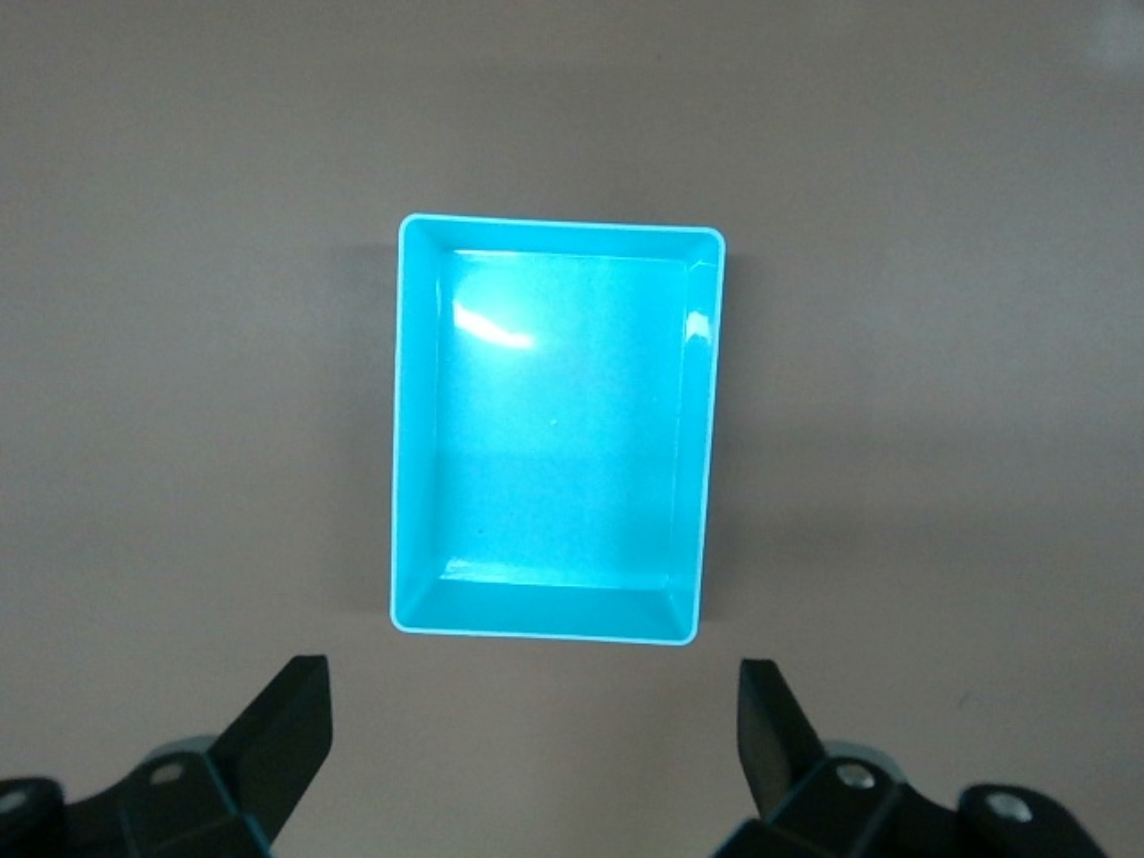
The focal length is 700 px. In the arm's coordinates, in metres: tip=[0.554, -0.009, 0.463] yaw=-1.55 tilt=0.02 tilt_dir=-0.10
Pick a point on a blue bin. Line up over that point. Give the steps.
Blue bin: at (408, 431)
Spot straight below the gripper: (566, 468)
Gap right in the picture ≈ -0.123 m
Gap up in the picture ≈ 0.042 m
Picture right, in the arm's axes = (cos(yaw), sin(yaw)) = (cos(-1.55), sin(-1.55)) = (0.021, -1.000)
Picture up, in the arm's axes = (-sin(yaw), cos(yaw)) = (1.000, 0.021)
Move = gap right × picture right + gap up × picture up = -0.123 × (0.021, -1.000) + 0.042 × (1.000, 0.021) = (0.039, 0.124) m
Target = tip + move = (0.554, -0.009) + (0.039, 0.124) = (0.593, 0.115) m
Length of the move = √(0.039² + 0.124²) = 0.130 m
Lined up before moving (within 0.02 m)? 0.130 ≥ 0.02, so no
